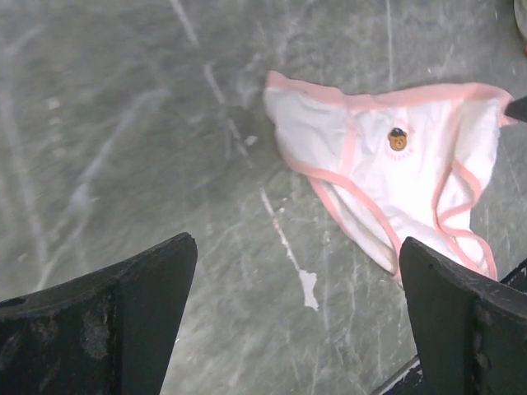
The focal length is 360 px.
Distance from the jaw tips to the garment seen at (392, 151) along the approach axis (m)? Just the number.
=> 0.167
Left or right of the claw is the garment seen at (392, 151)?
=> right
